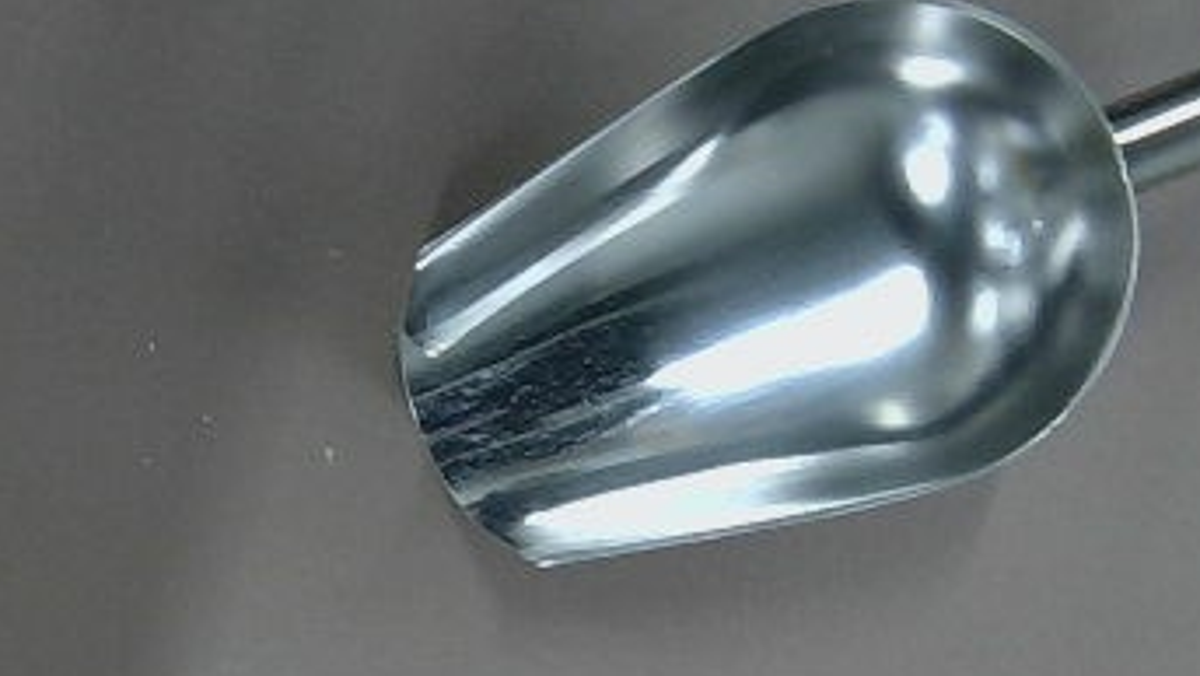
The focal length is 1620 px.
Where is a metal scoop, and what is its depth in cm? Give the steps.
Pixel: (771, 355)
Endpoints: (931, 2), (1073, 405)
Size in pixels = √((1073 − 931)² + (405 − 2)²) = 427 px
Physical size ≈ 8.3 cm
Distance from the camera = focal length × physical size / size in pixels = 1620 × 8.3 / 427 = 31.5 cm
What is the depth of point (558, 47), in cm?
34.7
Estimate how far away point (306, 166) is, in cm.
34.4
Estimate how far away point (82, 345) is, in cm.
34.2
